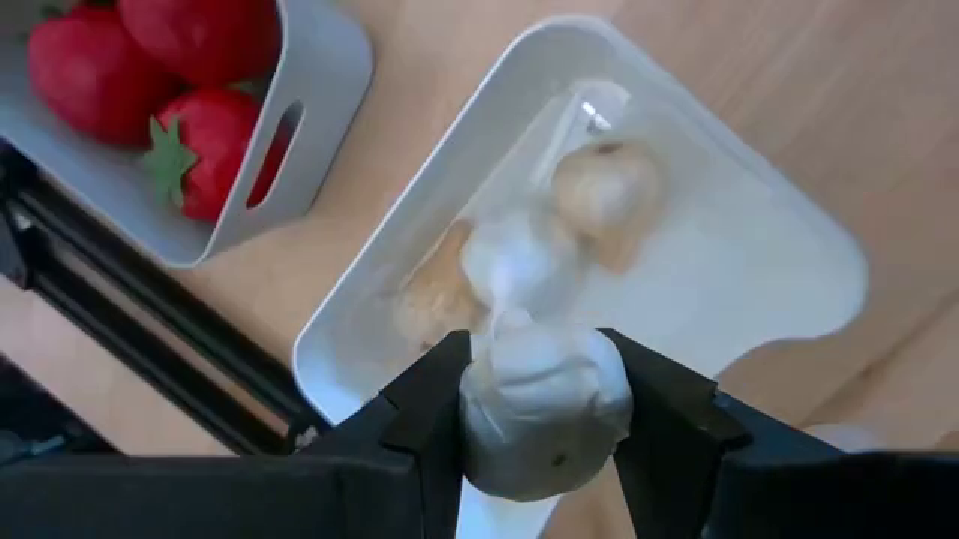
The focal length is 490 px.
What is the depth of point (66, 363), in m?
0.392
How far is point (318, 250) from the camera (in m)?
0.294
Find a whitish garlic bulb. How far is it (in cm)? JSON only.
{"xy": [544, 390], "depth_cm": 7.8}
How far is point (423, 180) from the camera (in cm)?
18.4
